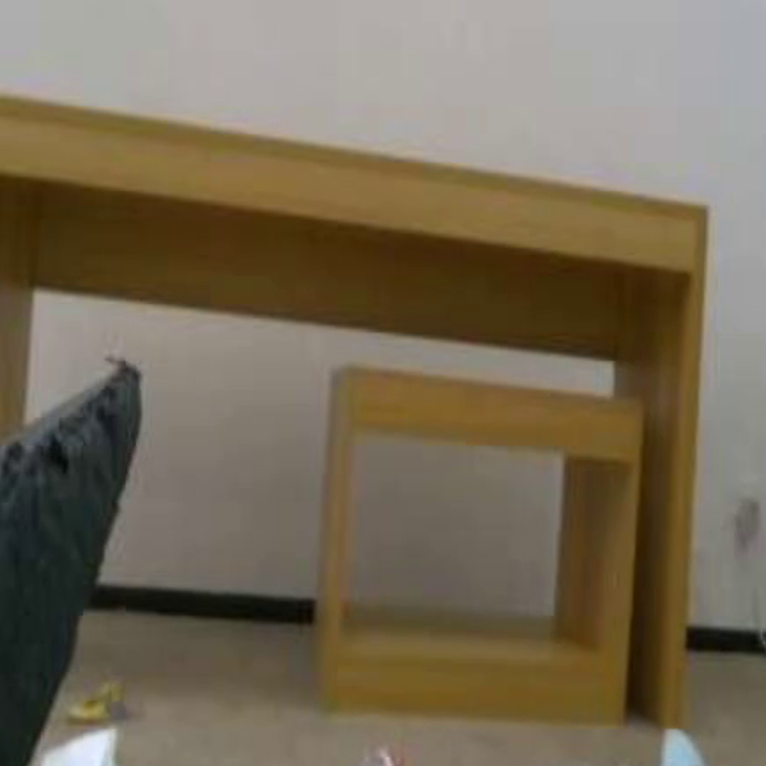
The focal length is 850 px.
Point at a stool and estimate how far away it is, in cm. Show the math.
Pixel: (390, 662)
Endpoints: (323, 537), (634, 556)
Size in pixels = sqrt((634 - 323)^2 + (556 - 537)^2) = 312 px
Actual size: about 60.0 cm
Distance from the camera = focal length * actual size / size in pixels = 850 * 60.0 / 312 = 163.5 cm
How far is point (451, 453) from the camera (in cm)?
219.8
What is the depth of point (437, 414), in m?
1.57
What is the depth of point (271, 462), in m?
2.13
